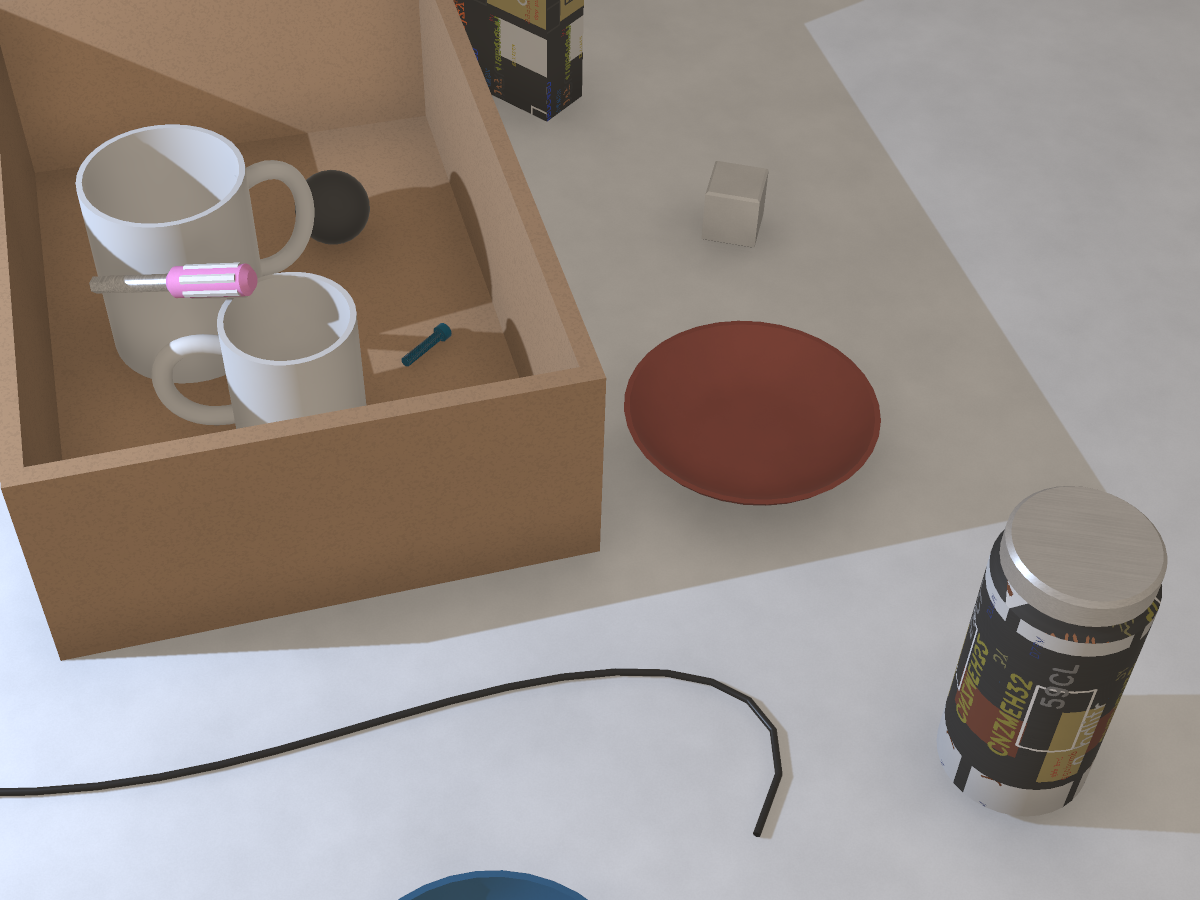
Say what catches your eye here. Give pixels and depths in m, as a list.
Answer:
- mug (275, 333): 0.873 m
- bolt (427, 343): 0.930 m

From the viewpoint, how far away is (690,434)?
89.6 centimetres

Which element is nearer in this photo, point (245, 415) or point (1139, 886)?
point (1139, 886)

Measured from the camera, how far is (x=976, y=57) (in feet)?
3.77

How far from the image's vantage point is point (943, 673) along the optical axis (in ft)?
2.62

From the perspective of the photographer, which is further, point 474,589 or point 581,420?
point 474,589

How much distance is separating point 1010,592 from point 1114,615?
4.0cm

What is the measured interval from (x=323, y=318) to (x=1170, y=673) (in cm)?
44.7

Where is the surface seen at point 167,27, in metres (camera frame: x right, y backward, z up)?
(-0.250, -0.989, 0.245)

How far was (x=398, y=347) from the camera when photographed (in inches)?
36.90

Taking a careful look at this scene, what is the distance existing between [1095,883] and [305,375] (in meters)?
0.42

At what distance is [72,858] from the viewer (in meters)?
0.72

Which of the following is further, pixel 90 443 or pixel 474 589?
pixel 90 443

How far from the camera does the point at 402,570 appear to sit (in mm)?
814

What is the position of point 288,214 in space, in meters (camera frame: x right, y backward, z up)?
(-0.185, -1.013, 0.140)

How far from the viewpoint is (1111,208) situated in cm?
104.0

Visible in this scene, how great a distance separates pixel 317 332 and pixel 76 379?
0.14 meters

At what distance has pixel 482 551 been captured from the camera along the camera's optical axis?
2.692ft
